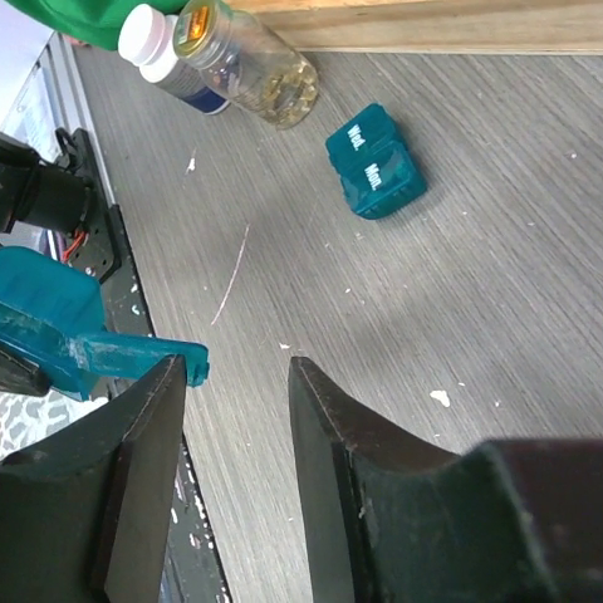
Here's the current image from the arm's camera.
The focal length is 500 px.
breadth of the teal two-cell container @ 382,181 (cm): 4
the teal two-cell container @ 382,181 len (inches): 2
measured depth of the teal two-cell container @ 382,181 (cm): 27
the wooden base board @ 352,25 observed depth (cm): 29
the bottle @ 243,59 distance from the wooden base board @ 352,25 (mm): 67
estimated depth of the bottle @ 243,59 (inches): 12
